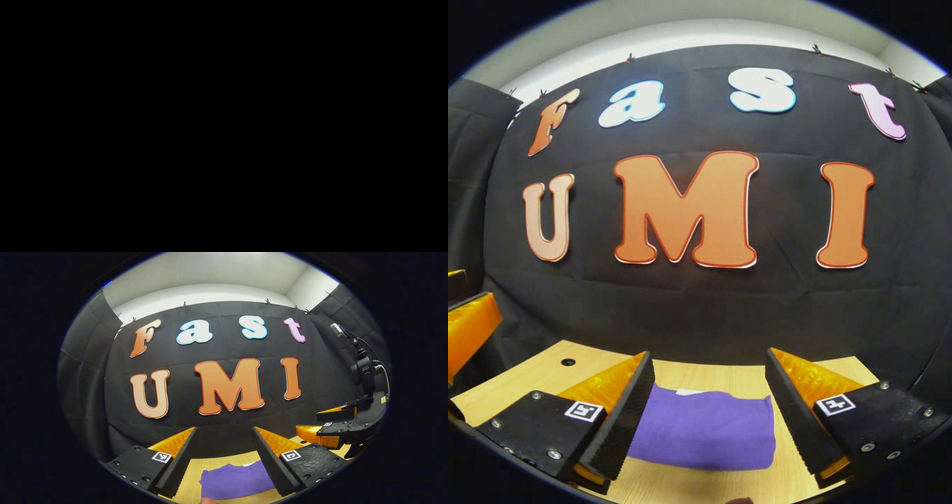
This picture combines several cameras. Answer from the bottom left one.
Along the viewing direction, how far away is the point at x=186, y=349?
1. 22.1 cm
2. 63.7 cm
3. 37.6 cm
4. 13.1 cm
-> 2. 63.7 cm
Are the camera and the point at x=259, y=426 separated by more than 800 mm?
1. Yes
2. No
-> 2. No
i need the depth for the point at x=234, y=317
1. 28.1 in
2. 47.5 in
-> 1. 28.1 in
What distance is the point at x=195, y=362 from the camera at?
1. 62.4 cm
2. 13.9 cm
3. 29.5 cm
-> 1. 62.4 cm
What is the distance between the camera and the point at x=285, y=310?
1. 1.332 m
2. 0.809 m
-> 2. 0.809 m
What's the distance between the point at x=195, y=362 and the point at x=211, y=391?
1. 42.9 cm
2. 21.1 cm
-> 2. 21.1 cm
